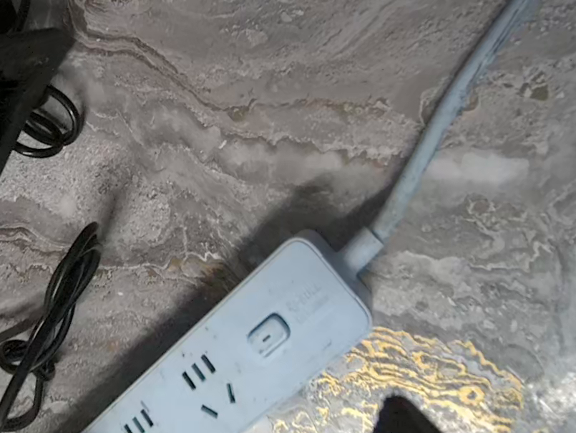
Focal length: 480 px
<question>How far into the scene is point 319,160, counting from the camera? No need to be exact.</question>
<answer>Roughly 221 millimetres</answer>
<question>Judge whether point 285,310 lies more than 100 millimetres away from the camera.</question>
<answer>Yes</answer>
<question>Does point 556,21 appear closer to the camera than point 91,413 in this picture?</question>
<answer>Yes</answer>
